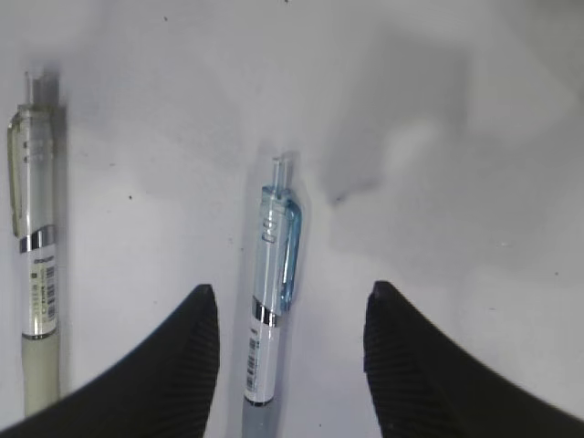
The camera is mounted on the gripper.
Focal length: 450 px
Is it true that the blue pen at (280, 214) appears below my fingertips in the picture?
No.

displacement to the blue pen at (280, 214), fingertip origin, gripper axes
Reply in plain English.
0.1 inches to the left, 0.1 inches up and 1.8 inches forward, relative to the hand.

